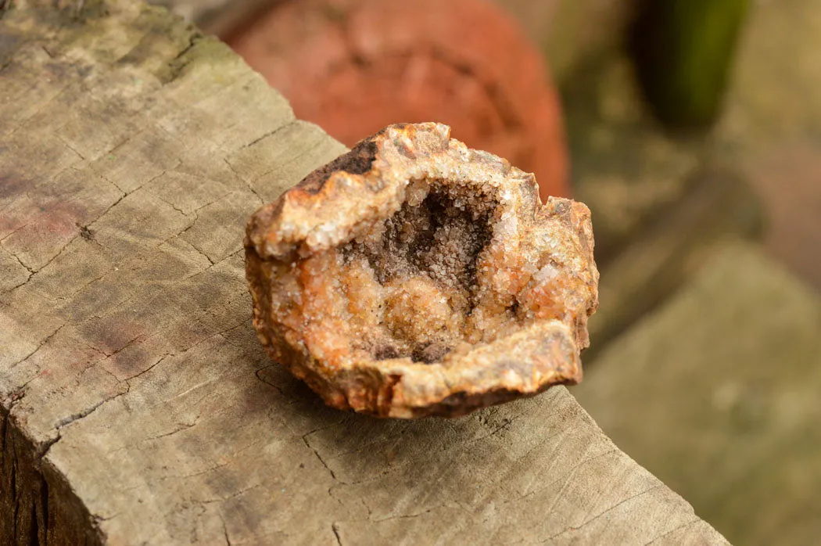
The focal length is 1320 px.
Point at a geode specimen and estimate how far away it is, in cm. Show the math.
Location: (422, 278)
Edge pixels: (247, 264), (594, 293)
Size in the image = √((594 − 247)² + (293 − 264)²) = 348 px
True size ≈ 7.0 cm
Depth = focal length × true size ÷ size in the image = 1320 × 7.0 ÷ 348 = 26.6 cm
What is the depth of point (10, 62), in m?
0.328
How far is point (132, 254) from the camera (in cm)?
29.3
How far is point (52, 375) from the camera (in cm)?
26.9
